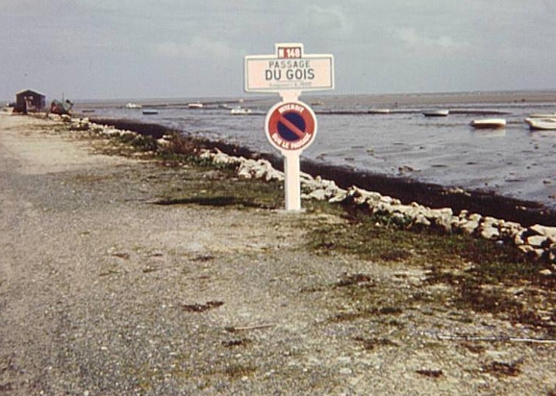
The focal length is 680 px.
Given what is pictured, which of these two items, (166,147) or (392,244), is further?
(166,147)

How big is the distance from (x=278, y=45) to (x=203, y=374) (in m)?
7.05

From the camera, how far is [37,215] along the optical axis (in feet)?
36.8

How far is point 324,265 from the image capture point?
7523 mm

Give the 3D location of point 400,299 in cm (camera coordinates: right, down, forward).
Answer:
(112, 93, 622)

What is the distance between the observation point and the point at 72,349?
17.0ft

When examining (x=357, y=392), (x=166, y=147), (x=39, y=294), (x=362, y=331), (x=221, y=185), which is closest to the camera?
(x=357, y=392)

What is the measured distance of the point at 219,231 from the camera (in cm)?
957

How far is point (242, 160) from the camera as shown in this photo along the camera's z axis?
20833 mm

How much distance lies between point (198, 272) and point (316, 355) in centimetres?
268

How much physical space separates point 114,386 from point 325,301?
2300 millimetres

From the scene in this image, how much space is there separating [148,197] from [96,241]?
13.5ft

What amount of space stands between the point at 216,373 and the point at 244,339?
65 cm

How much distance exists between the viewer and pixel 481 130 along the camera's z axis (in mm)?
46159

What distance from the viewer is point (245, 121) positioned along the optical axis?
72759 mm

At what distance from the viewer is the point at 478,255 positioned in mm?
7978

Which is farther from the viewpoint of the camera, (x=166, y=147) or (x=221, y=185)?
(x=166, y=147)

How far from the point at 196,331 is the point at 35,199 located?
8659 mm

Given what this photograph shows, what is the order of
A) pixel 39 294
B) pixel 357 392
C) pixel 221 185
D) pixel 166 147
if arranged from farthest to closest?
pixel 166 147 > pixel 221 185 > pixel 39 294 > pixel 357 392

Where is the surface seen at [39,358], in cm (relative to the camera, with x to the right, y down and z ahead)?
(-174, 117, 502)

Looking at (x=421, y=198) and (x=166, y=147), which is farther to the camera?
(x=166, y=147)

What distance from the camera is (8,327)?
572 centimetres

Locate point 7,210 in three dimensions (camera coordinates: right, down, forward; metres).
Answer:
(-4.64, 0.22, 11.76)
